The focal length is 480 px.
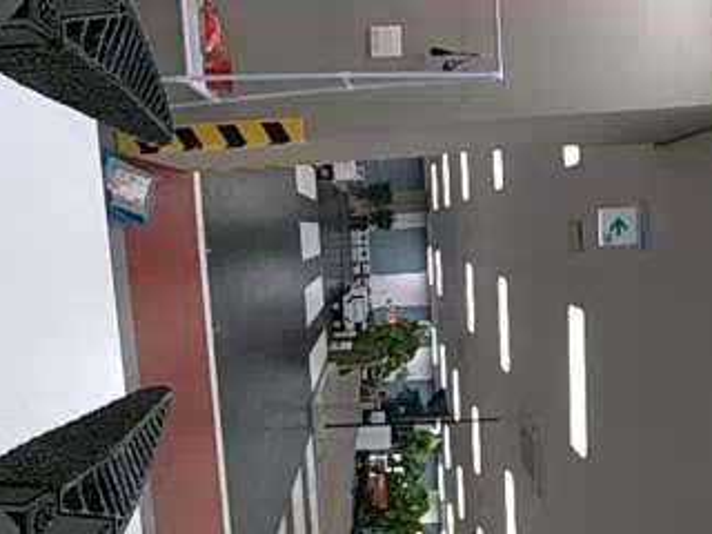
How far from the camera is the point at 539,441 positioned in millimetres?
5126

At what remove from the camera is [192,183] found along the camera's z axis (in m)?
2.918

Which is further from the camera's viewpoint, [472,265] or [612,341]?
[472,265]

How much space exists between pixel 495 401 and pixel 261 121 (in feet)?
20.269

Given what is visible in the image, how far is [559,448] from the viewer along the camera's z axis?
4.532 meters

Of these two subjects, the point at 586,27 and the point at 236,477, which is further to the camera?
the point at 236,477

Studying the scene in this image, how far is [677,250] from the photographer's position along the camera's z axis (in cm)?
257.6

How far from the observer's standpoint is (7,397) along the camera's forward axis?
375 mm

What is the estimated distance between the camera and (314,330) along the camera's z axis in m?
7.234

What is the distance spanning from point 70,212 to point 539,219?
189.59 inches

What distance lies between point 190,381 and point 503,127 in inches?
83.57

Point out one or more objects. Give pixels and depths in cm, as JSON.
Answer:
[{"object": "green arrow sign", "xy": [619, 228], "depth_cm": 285.6}]

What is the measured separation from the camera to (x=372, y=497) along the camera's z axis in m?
10.307

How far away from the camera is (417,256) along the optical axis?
36.568 feet

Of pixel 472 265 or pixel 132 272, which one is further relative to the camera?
pixel 472 265

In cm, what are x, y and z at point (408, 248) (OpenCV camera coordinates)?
(121.2, -43.6, 1115.5)

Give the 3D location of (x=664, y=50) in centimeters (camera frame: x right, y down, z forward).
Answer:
(122.8, -86.5, 188.0)

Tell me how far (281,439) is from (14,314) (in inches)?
185.03
